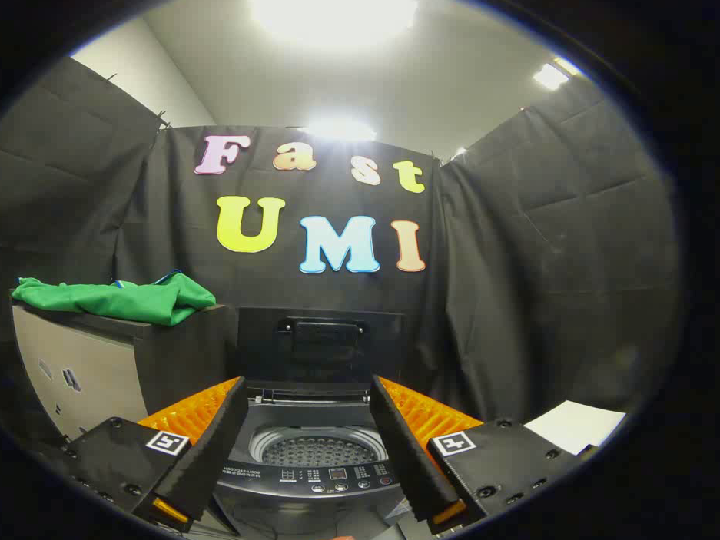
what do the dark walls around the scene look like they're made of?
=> they look like hanging sheets of black fabric.
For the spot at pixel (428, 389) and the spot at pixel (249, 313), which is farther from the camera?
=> The spot at pixel (428, 389), it's more distant.
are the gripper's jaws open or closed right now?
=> wide open
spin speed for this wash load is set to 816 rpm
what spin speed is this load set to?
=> 816 rpm
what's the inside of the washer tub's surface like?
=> dotted with small holes
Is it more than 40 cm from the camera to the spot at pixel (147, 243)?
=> Yep
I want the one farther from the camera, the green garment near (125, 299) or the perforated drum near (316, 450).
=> The perforated drum, by depth.
